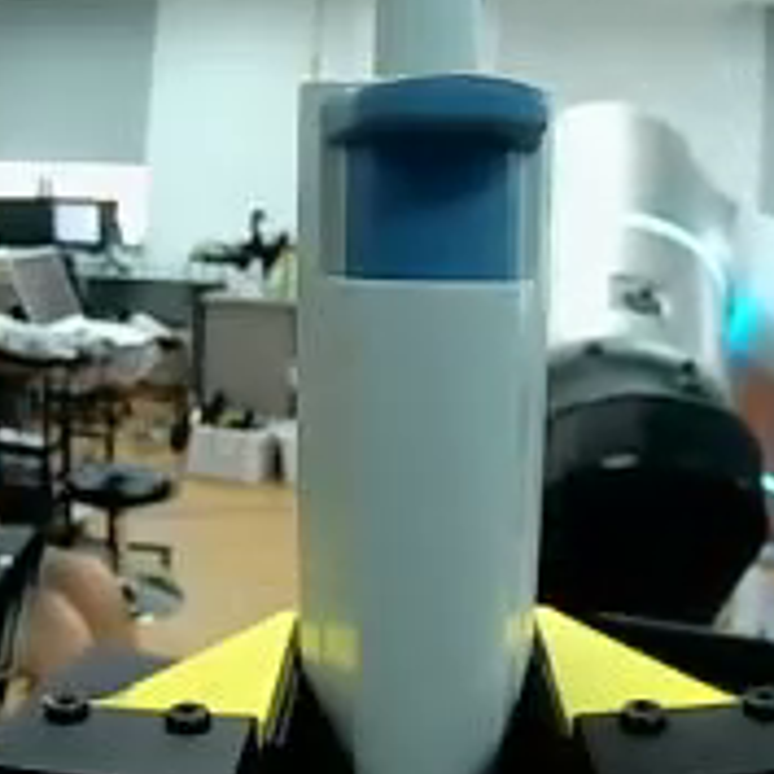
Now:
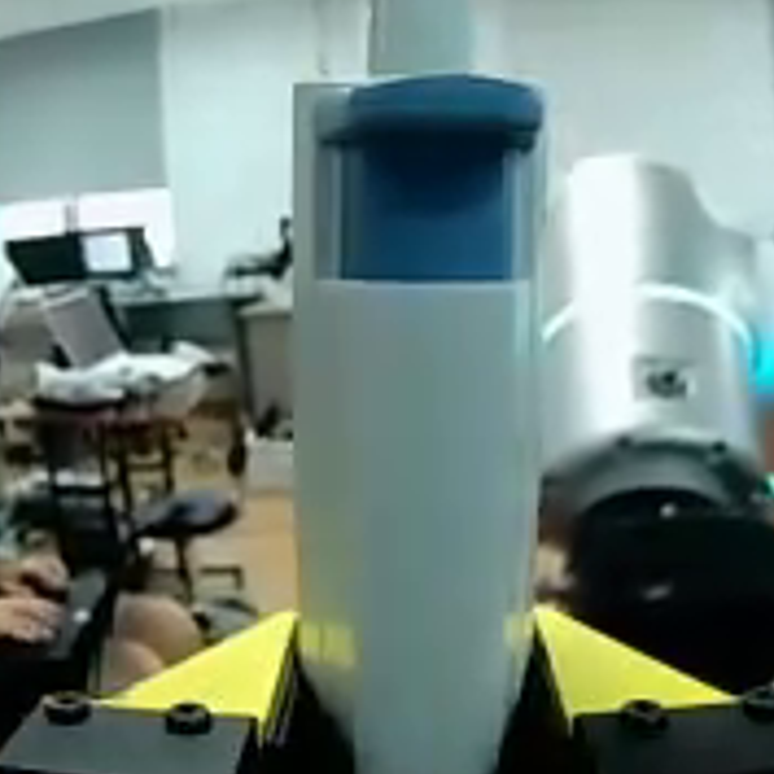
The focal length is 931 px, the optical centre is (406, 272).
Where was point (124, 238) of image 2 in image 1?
[95, 210]
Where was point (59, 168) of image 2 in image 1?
[40, 133]
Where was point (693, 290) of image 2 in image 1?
[675, 227]
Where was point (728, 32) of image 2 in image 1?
[722, 81]
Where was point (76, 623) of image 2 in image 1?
out of view
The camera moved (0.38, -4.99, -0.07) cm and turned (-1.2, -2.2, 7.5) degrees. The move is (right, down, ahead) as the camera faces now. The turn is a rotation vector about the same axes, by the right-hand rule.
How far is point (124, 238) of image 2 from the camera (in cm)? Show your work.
In image 1: (95, 210)
Lens distortion: too large to triangulate
Estimated depth: about 557.2 cm
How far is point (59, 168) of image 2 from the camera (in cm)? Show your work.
In image 1: (40, 133)
Lens distortion: too large to triangulate
Estimated depth: about 568.4 cm
